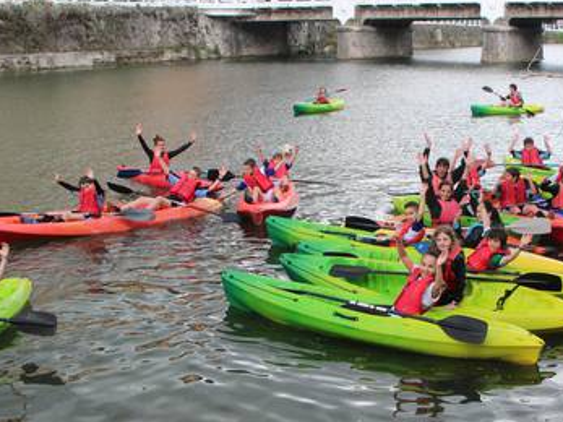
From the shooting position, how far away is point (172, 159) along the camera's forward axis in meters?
24.2

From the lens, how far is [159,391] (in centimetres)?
946

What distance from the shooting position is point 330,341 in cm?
1069

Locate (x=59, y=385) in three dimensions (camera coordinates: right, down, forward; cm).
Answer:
(-236, 186, 966)

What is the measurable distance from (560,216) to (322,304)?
243 inches

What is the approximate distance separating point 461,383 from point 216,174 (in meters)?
10.3

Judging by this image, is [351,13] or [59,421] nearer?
[59,421]

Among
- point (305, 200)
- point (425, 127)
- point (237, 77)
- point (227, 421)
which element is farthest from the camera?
point (237, 77)

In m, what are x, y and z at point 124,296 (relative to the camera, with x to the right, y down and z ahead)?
(-2.18, 1.19, 12.61)

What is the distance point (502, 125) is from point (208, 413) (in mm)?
24037

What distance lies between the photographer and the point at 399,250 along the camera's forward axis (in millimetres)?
11509

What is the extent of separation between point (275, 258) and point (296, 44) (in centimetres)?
6061

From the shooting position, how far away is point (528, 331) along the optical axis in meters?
10.00

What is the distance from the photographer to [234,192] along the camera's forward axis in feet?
61.5

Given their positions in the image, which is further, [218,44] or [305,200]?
[218,44]

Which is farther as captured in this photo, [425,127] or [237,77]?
[237,77]

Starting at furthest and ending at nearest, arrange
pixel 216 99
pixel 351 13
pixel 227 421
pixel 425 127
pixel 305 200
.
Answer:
pixel 351 13, pixel 216 99, pixel 425 127, pixel 305 200, pixel 227 421

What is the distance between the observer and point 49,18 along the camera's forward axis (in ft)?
169

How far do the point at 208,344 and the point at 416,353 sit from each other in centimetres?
249

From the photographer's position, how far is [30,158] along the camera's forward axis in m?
23.5

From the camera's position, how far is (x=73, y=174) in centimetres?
2176

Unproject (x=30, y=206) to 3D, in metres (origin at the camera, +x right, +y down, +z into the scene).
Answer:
(-5.02, -0.07, 18.39)

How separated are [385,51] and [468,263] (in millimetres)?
59765
